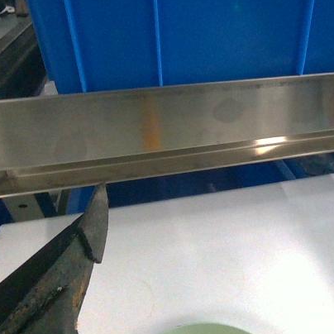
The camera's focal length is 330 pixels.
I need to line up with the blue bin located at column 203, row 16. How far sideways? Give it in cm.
1.2 cm left
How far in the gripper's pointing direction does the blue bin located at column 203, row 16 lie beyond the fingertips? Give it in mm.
222 mm
